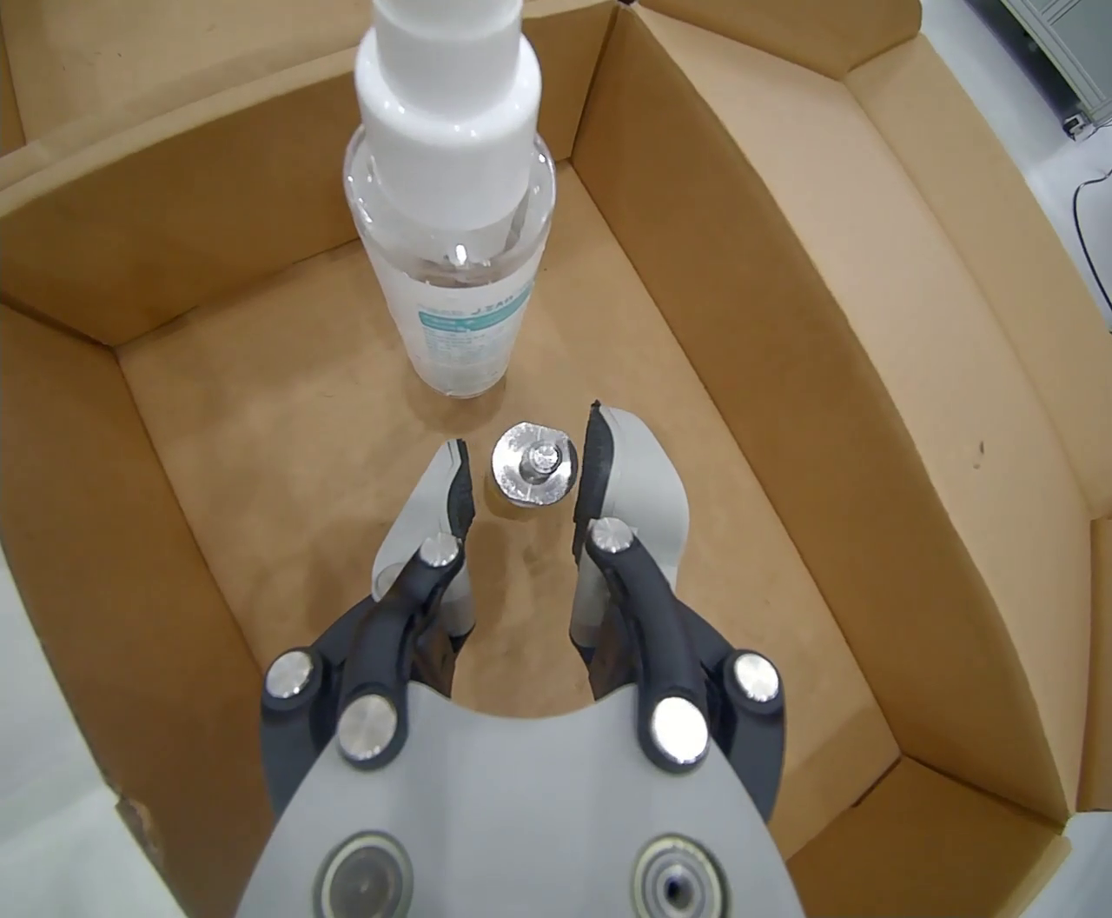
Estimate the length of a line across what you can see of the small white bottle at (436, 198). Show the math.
Actual size ≈ 3.8 cm
Opposite edges: (347, 198), (554, 198)
Apparent size = 554 − 347 = 207 px
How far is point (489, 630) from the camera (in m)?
0.153
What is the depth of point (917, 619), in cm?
13.8
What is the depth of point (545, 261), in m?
0.179
